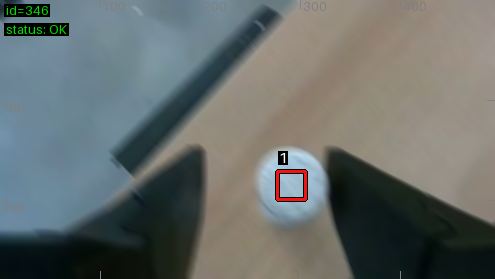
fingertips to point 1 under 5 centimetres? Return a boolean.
true
